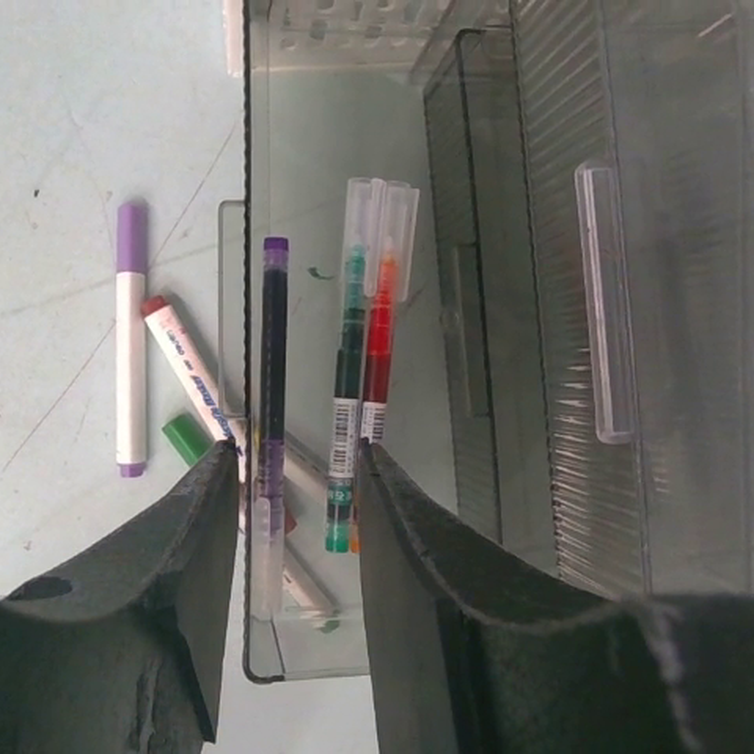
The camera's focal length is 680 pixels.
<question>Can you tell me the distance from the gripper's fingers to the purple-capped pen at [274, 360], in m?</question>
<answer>about 0.090 m</answer>
